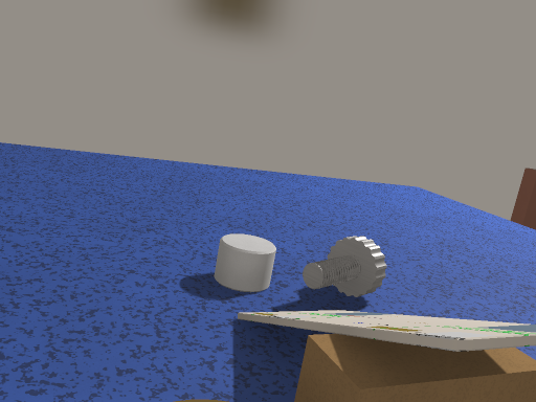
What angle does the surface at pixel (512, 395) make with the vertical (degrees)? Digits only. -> 0
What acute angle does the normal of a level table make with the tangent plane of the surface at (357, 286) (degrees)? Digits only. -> 0
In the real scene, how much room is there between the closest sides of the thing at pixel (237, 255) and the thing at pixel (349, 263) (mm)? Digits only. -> 26
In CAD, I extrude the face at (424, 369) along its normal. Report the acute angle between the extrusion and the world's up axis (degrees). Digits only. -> 0
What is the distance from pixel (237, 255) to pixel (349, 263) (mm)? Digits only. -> 87
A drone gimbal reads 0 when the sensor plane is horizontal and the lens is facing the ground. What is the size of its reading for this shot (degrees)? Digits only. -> 78
